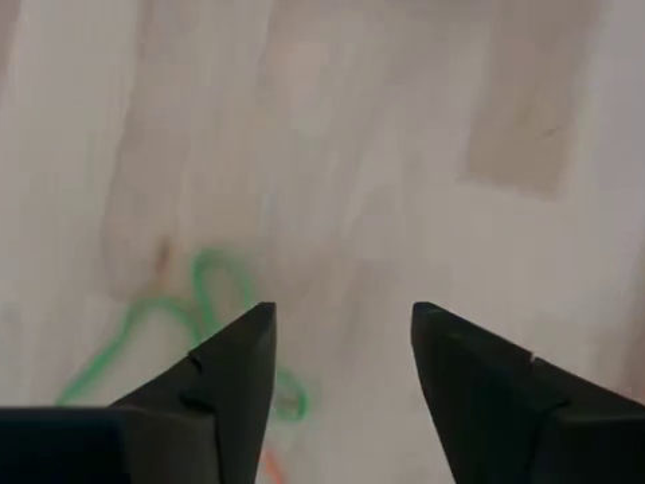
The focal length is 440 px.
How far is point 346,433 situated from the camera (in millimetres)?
187

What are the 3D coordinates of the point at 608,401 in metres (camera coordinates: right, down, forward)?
(0.040, 0.022, 0.062)

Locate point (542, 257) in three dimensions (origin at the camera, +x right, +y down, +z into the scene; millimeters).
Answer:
(99, 7, 201)

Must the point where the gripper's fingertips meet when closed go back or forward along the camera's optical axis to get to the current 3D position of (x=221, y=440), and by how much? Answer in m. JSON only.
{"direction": "back", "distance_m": 0.050}

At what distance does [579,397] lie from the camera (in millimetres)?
62

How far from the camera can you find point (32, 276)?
165mm

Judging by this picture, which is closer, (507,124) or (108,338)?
(108,338)

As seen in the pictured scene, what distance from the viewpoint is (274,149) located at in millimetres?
180

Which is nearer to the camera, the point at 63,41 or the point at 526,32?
the point at 63,41

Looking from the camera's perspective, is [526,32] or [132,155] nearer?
[132,155]

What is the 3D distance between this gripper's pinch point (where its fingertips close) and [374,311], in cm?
8.2

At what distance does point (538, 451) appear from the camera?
0.060 m

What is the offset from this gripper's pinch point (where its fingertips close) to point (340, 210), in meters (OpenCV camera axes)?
(0.003, -0.032, 0.076)

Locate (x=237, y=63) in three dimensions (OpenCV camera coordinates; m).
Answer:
(-0.035, -0.073, 0.177)

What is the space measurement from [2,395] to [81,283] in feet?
0.178

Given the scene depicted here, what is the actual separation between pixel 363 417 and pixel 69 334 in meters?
0.127

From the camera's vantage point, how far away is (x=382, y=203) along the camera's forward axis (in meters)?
0.188

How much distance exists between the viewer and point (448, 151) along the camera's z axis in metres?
0.193

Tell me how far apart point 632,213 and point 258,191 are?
0.570 ft

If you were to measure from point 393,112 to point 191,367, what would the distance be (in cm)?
15.0

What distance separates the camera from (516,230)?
199 mm

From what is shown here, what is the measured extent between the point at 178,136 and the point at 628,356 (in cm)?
22.7

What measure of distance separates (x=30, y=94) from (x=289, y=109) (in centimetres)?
10.3

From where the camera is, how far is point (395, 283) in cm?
19.0

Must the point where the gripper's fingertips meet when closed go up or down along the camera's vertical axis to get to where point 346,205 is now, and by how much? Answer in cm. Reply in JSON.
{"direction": "up", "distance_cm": 3.5}
